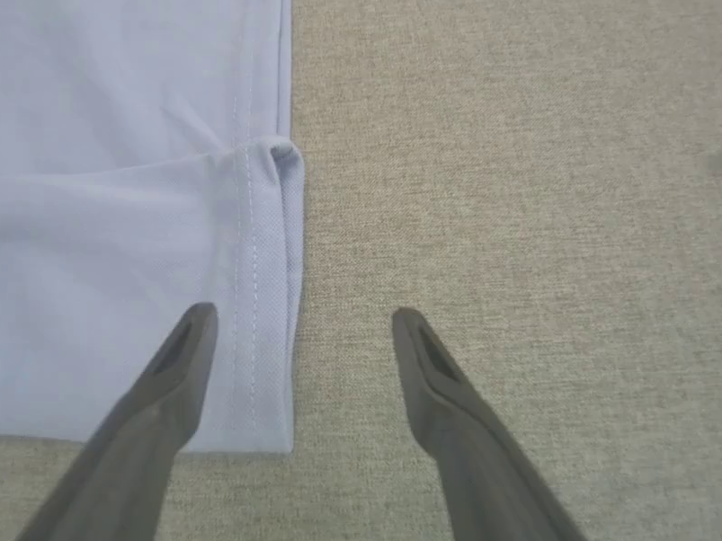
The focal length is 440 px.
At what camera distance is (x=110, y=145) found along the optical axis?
0.563 feet

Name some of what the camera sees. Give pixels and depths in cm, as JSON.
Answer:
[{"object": "hem", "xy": [256, 251], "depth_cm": 15.1}]

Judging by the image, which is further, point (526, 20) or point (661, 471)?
point (526, 20)

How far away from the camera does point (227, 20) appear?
0.200 m

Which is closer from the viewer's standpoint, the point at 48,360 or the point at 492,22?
the point at 48,360

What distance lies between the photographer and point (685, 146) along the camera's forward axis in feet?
0.586

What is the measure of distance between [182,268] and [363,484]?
0.309 feet

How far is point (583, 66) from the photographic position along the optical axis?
0.630 feet

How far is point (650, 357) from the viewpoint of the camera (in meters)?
0.151

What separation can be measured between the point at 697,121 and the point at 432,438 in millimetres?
171

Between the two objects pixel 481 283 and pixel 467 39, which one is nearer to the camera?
pixel 481 283

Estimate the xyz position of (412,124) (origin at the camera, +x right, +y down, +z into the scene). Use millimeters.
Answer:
(19, -56, 178)

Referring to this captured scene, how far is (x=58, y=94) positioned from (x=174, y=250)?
0.103m

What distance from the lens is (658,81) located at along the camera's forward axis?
0.625 feet

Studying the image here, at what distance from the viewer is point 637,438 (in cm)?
14.3

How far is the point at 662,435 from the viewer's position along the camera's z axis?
14.4 centimetres

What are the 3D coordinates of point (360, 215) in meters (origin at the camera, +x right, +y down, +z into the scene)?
(0.000, -0.020, 0.163)

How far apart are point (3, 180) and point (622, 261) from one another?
0.775 ft
